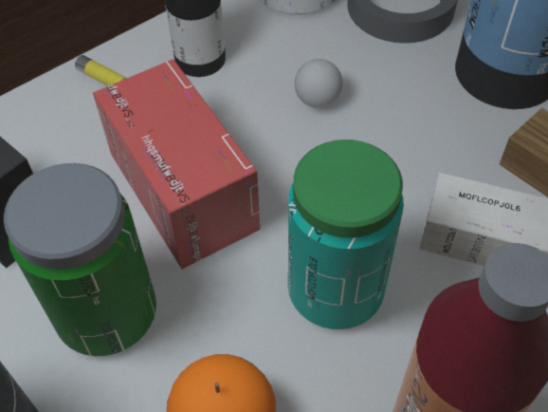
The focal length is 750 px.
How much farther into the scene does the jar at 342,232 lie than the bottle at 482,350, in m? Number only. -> 0.085
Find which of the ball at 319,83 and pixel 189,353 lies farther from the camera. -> ball at 319,83
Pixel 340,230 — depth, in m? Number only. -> 0.415
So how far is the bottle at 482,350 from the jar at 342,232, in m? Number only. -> 0.112
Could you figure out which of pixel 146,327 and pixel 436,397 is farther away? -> pixel 146,327
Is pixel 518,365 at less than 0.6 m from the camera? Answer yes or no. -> Yes.
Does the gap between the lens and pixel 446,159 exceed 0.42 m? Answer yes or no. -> Yes.
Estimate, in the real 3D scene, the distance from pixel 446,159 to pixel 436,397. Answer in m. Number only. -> 0.272
